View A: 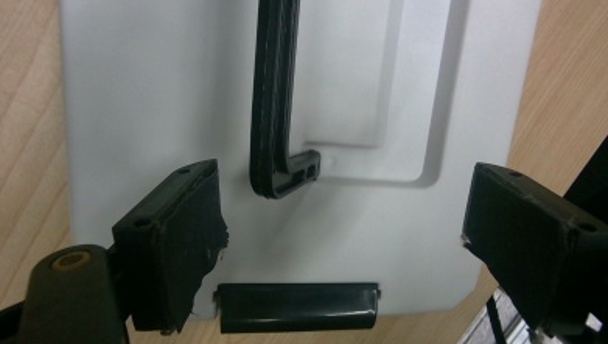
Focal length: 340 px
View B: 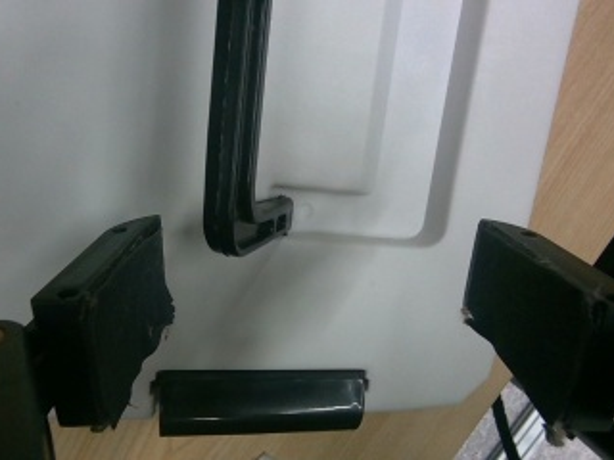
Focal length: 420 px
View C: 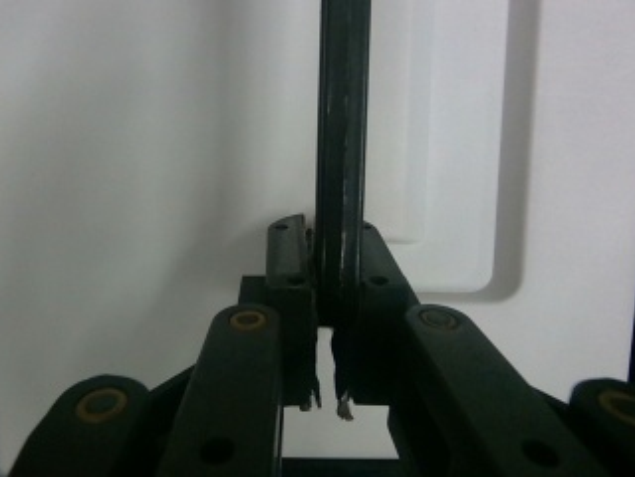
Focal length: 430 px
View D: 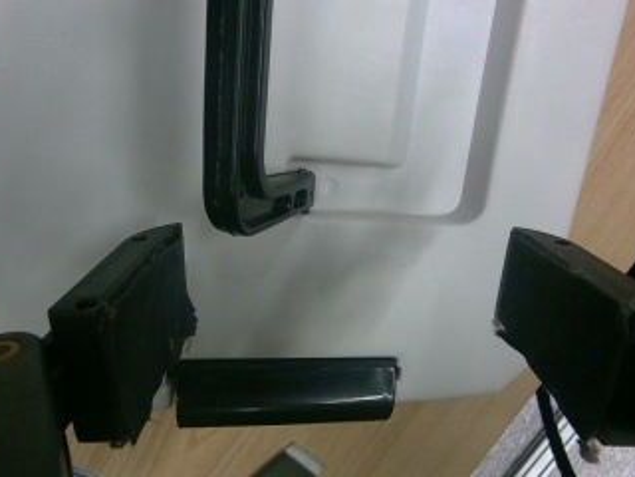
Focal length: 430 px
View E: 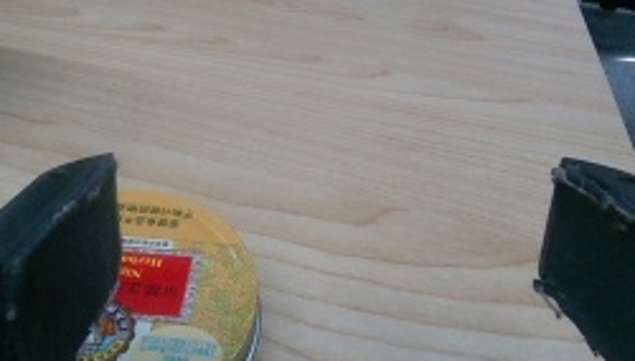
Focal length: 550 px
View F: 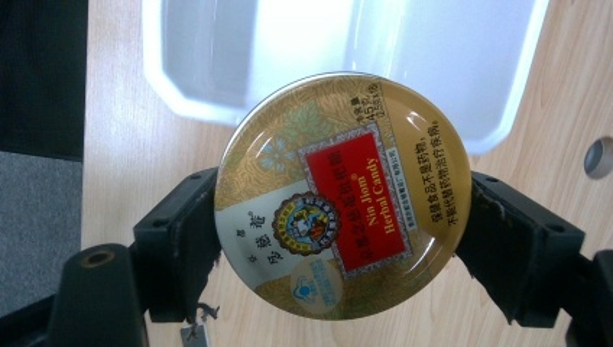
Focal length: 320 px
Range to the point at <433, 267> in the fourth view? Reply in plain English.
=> 13 cm from the camera.
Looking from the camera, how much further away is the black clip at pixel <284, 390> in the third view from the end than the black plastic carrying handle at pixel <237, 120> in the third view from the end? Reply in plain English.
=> Roughly 6 cm.
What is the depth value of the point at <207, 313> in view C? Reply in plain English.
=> The point at <207, 313> in view C sits about 14 cm away.
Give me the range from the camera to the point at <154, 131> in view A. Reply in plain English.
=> The point at <154, 131> in view A sits about 12 cm away.
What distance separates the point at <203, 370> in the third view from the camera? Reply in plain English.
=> 6 cm.
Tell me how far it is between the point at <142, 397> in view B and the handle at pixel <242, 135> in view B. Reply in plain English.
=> About 10 cm apart.
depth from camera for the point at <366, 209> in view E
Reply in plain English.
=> Estimated at 19 cm.
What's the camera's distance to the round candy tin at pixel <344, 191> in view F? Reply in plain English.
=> It's 8 cm away.
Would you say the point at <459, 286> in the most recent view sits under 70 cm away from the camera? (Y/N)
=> Y.
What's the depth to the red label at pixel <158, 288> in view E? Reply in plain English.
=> 13 cm, roughly.
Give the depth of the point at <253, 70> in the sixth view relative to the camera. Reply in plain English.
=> Somewhere near 25 cm.
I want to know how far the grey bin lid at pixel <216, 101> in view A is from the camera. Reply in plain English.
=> 13 cm from the camera.
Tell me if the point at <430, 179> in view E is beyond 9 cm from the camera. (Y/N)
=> Y.
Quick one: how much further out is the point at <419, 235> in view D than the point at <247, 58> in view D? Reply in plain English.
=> Around 6 cm, I think.
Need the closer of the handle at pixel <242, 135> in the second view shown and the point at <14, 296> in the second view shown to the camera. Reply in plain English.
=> The handle at pixel <242, 135> in the second view shown, I think.
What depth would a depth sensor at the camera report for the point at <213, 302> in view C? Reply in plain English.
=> The depth is 14 cm.
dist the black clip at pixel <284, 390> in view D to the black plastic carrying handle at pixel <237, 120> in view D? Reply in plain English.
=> 9 cm
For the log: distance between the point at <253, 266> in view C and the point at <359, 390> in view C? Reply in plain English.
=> Around 7 cm.
